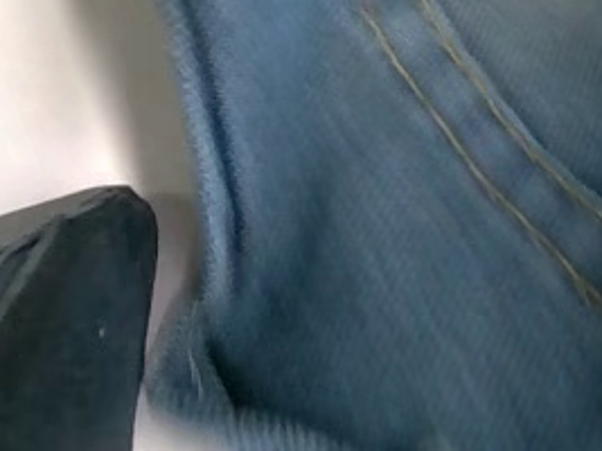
### Checking: how far is point (242, 12) from my camera right now? In centimeters, please.
9.8

### Depth of point (425, 156) from the viewer? In centimeters, please.
10.3

### Give me the range from the camera to point (129, 314). In centimeters, please.
9.3

### Give me the range from the camera to point (551, 131). In centimeters, please.
10.4

### What's the depth of point (544, 330) in this frame? In centimeters, please.
10.1

### Looking at this photo, what's the depth of point (102, 66)? In centimeters, please.
10.1

### Distance from point (364, 384) to point (102, 66)? In centimeters, please.
4.6

### What distance is point (364, 384) from the camera at? In centimeters, please.
10.0

